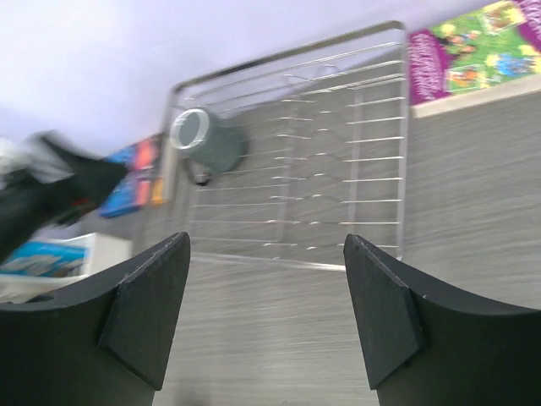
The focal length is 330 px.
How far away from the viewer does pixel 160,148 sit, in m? 0.698 meters
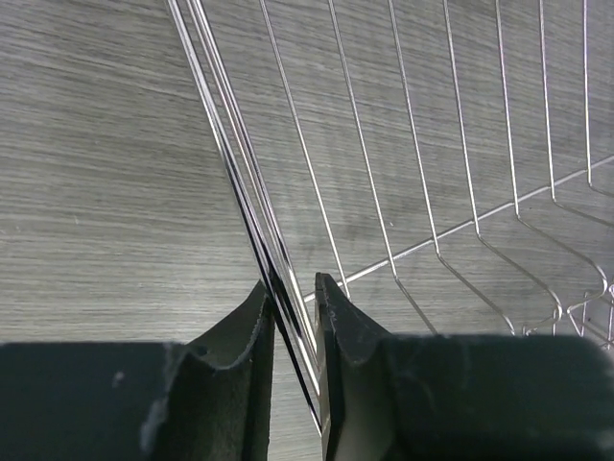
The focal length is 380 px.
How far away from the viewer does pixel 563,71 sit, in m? 0.247 meters
